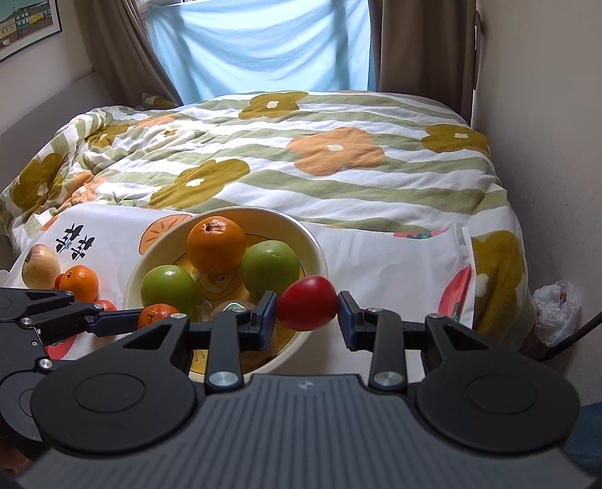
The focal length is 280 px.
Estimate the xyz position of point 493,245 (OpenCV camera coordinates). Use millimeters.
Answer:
(364, 26, 454)

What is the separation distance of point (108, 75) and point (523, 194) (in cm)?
227.2

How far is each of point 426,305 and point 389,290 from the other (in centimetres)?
3.8

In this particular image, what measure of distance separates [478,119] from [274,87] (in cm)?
108.9

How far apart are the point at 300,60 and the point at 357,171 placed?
98.6 centimetres

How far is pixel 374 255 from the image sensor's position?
285mm

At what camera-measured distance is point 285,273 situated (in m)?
0.23

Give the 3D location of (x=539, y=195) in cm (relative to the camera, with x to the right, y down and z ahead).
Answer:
(70.0, -10.8, 61.0)

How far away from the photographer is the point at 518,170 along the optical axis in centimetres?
73.2

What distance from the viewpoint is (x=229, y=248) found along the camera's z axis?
0.26m

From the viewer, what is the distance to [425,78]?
1104 mm

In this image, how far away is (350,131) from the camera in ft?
2.83

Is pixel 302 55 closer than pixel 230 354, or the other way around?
pixel 230 354

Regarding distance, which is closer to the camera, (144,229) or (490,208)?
(144,229)

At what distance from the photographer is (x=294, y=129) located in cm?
90.8

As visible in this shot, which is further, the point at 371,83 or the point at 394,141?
the point at 371,83

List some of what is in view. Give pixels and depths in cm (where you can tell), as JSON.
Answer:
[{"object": "cream bowl", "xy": [320, 256], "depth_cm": 24.6}, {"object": "plastic bag", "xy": [557, 312]}, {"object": "small mandarin", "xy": [156, 314]}, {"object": "pale apple", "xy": [40, 265]}, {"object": "flowered quilt", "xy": [320, 169], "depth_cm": 72.7}, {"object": "red fruit", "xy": [307, 301], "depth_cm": 12.8}]

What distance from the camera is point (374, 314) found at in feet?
0.33
